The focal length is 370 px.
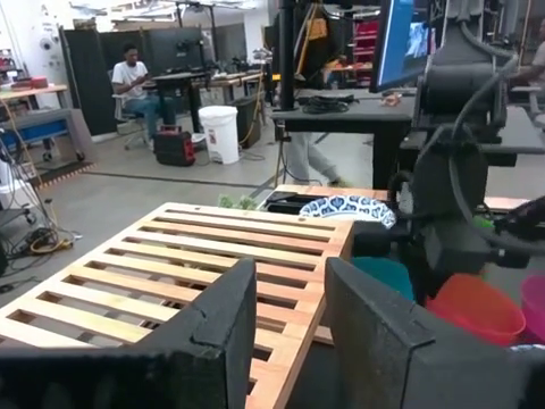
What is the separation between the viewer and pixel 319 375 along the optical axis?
42.8 centimetres

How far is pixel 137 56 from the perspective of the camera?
15.833 ft

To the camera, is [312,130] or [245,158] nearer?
[312,130]

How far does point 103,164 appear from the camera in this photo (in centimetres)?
458.0

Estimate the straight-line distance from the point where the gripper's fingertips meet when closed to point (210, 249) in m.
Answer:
0.278

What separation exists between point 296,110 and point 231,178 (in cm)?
248.8

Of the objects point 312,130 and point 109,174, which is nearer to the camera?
point 312,130

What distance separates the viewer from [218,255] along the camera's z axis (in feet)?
1.224

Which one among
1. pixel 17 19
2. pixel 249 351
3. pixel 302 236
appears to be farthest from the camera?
pixel 17 19

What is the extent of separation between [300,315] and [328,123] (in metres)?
1.002

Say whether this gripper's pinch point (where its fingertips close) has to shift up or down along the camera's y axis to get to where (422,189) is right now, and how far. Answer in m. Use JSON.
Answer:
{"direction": "up", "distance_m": 0.035}

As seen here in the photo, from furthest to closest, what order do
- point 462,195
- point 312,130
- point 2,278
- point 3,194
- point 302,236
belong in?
point 3,194
point 2,278
point 312,130
point 302,236
point 462,195

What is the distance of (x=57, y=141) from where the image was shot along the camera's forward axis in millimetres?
4415

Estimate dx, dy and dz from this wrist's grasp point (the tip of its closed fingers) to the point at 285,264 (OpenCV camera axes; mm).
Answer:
(6, 36, 240)

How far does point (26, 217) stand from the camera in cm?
308.7

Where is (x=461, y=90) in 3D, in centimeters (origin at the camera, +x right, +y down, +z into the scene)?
(18.6, -11.2, 36.8)

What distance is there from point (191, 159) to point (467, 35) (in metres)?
4.061

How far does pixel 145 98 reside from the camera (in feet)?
15.956

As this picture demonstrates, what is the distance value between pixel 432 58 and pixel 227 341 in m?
0.415

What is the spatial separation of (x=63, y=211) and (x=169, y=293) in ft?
11.338

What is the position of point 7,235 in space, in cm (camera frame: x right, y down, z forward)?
(-213.2, 25.1, 284.2)

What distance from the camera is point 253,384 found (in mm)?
227

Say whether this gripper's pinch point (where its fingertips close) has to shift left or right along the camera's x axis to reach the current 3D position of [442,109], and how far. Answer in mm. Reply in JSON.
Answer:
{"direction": "right", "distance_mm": 167}

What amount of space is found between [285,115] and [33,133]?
12.694 feet

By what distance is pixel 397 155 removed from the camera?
114.0 centimetres

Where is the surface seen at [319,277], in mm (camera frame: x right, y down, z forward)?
(41, 64, 321)

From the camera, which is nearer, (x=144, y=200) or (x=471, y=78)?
(x=471, y=78)
